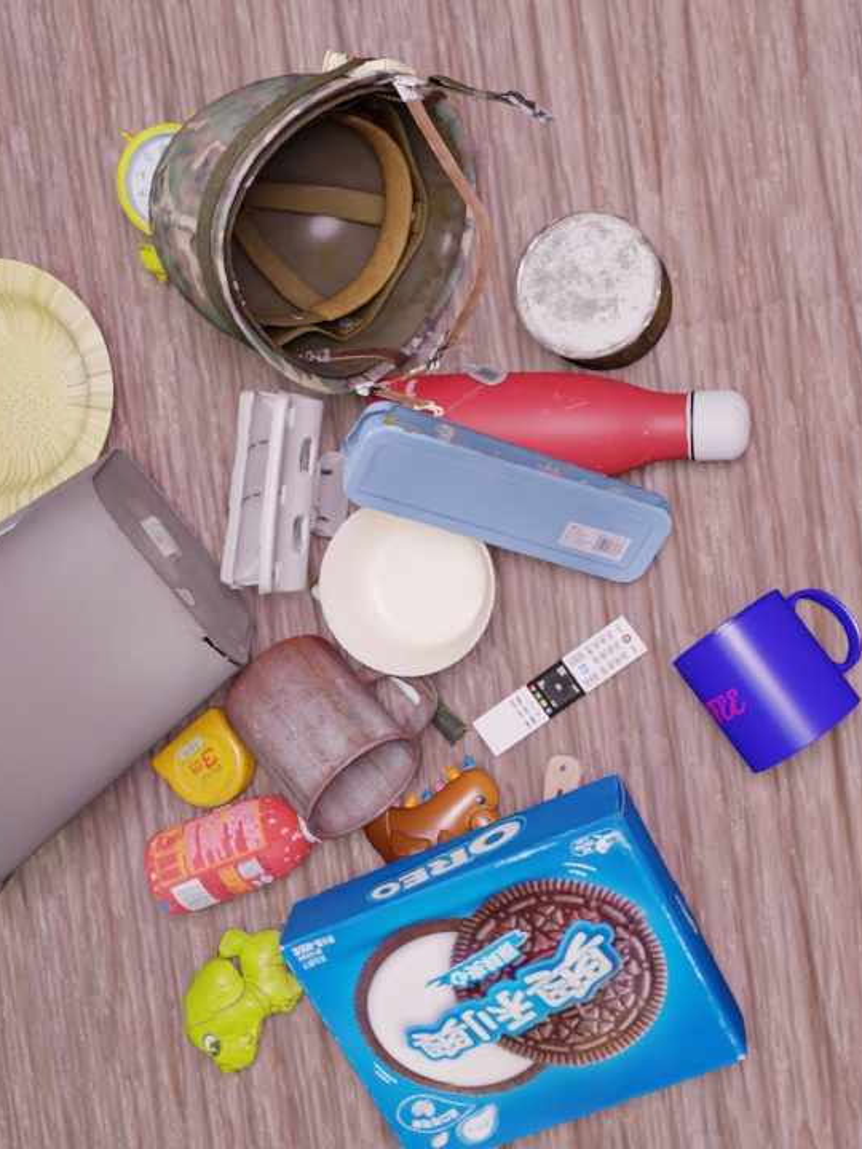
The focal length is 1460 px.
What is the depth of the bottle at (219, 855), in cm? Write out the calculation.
Edge pixels: (147, 882), (301, 824)
Real size across the view ~ 11.2 cm
Size in the image = sqrt((301 - 147)**2 + (882 - 824)**2) = 165 px
Distance from the camera = focal length * real size / size in the image = 1460 * 11.2 / 165 = 99.1 cm
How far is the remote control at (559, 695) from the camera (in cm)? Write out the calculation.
Edge pixels: (483, 741), (636, 631)
Real size across the view ~ 12.4 cm
Size in the image = sqrt((636 - 483)**2 + (741 - 631)**2) = 188 px
Distance from the camera = focal length * real size / size in the image = 1460 * 12.4 / 188 = 96.3 cm
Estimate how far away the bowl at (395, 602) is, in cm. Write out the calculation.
Edge pixels: (315, 592), (496, 592)
Real size across the view ~ 11.8 cm
Size in the image = 496 - 315 = 181 px
Distance from the camera = focal length * real size / size in the image = 1460 * 11.8 / 181 = 95.2 cm
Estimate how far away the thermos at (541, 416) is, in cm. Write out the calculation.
Edge pixels: (377, 394), (749, 438)
Real size across the view ~ 23.7 cm
Size in the image = sqrt((749 - 377)**2 + (438 - 394)**2) = 375 px
Distance from the camera = focal length * real size / size in the image = 1460 * 23.7 / 375 = 92.3 cm
